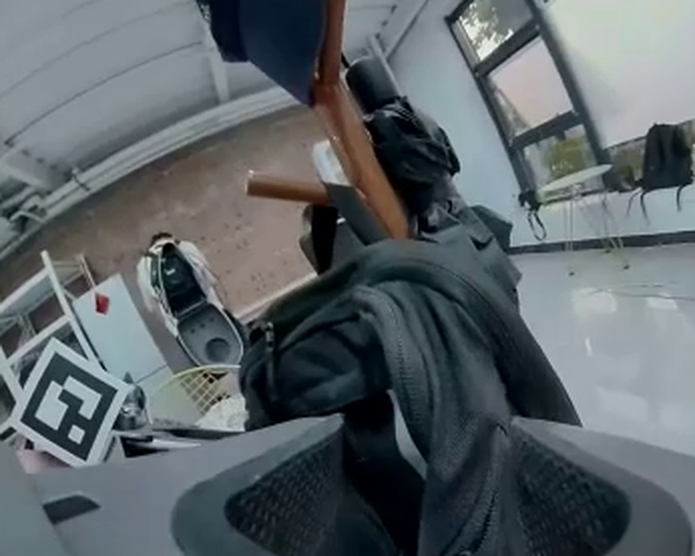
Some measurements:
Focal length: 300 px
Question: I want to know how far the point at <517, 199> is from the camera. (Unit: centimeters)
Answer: About 249.5 cm

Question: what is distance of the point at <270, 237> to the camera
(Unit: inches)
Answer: About 121.3 in

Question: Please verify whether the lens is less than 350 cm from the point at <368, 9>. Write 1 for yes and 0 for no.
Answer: 1

